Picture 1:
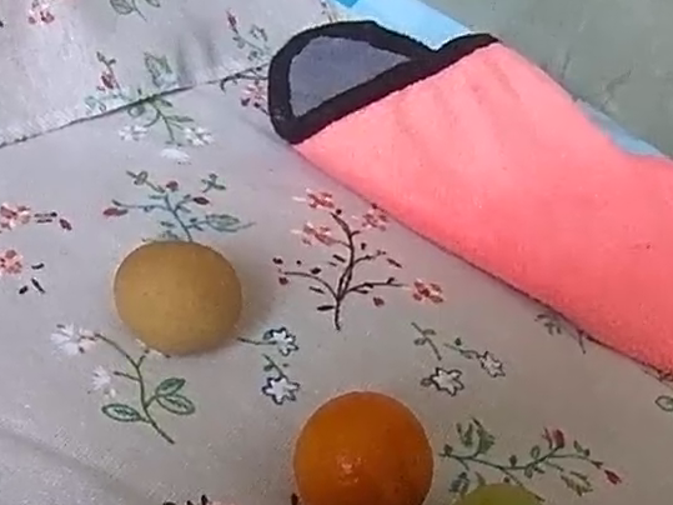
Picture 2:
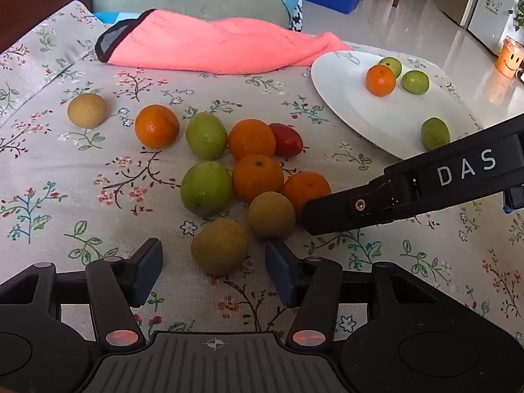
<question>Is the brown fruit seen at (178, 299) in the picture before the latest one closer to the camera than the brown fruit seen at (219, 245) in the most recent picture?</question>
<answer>No.</answer>
